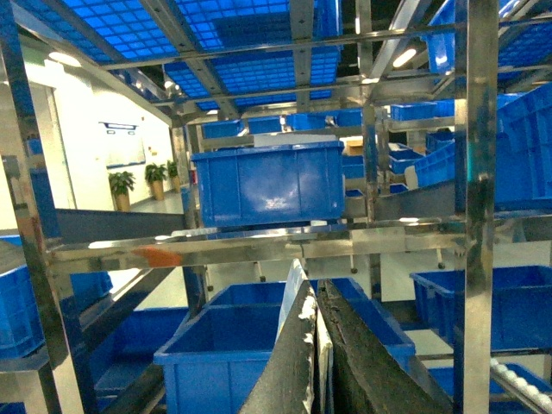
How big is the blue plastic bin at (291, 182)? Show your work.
True span ≈ 33.1 cm
Endpoints: (199, 190), (343, 179)
Apparent span = √((343 - 199)² + (190 - 179)²) = 144 px
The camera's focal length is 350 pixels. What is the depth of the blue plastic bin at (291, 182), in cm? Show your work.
Depth = focal length · true span / apparent span = 350 · 33.1 / 144 = 80.5 cm
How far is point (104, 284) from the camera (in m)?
0.883
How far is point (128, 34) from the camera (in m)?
0.709
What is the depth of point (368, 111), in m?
1.139
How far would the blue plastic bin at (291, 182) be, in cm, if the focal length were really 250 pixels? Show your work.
Depth = focal length · true span / apparent span = 250 · 33.1 / 144 = 57.5 cm
